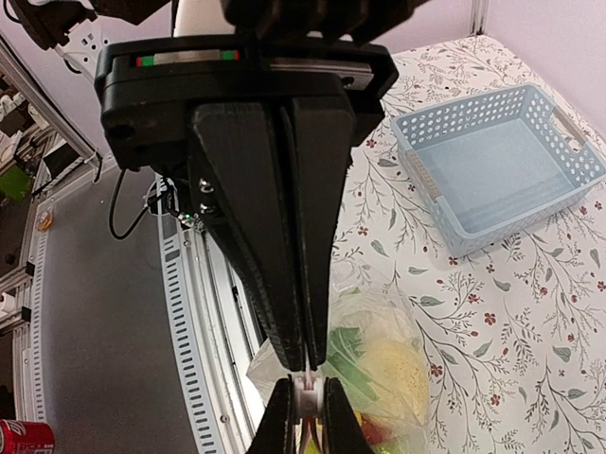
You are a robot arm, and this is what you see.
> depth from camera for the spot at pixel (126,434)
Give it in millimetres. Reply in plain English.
Measured from the camera, the spot at pixel (126,434) is 362 mm away.
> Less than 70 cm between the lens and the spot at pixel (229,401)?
yes
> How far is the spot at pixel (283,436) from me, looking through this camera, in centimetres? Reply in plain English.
The spot at pixel (283,436) is at a depth of 6.3 cm.
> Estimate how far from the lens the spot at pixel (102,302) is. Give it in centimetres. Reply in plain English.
In camera coordinates, the spot at pixel (102,302) has a depth of 47.9 cm.
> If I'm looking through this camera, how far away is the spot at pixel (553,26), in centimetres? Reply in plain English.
The spot at pixel (553,26) is at a depth of 44.2 cm.
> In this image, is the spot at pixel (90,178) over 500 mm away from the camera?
yes
